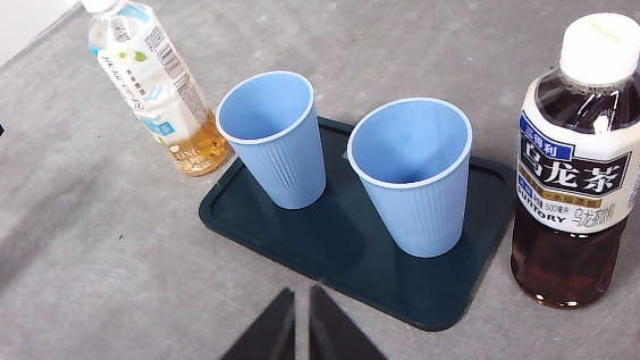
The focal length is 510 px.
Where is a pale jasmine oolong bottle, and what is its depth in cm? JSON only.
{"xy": [152, 85], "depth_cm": 44.9}
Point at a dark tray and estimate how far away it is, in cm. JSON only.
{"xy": [359, 252], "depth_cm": 42.2}
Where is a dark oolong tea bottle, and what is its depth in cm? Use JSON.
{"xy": [584, 169], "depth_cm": 24.6}
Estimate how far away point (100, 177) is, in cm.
57.9
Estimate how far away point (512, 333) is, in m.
0.355
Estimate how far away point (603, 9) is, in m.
0.522
